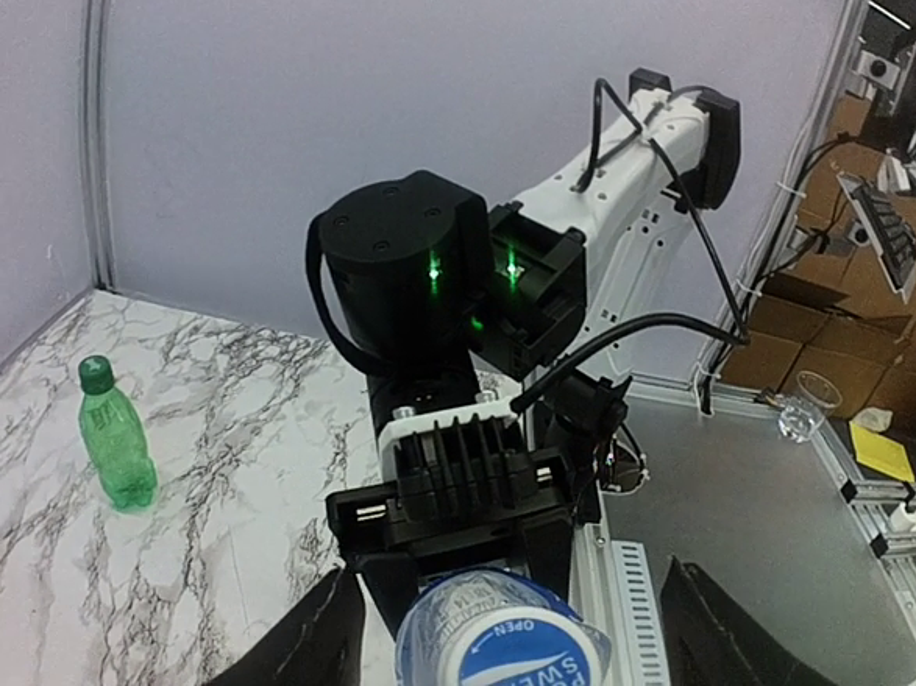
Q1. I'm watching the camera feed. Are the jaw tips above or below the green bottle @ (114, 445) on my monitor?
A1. below

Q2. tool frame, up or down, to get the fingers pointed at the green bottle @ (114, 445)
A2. down

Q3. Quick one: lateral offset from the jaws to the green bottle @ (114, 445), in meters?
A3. left by 0.346 m

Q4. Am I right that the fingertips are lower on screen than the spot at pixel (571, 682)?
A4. no

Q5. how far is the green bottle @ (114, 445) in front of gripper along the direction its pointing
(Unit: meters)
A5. 0.222 m

